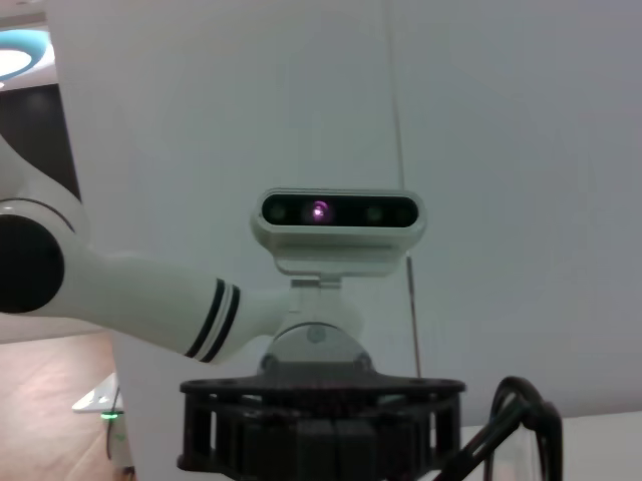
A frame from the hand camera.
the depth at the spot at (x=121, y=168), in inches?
31.0 inches.
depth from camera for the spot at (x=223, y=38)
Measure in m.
It's roughly 0.750 metres from the lens.
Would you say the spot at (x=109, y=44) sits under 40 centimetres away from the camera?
no
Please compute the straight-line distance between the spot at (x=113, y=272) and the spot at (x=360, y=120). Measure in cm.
It's about 42.3 centimetres.
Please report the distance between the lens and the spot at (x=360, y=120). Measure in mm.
758 millimetres.
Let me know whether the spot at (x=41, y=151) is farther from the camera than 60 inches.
yes
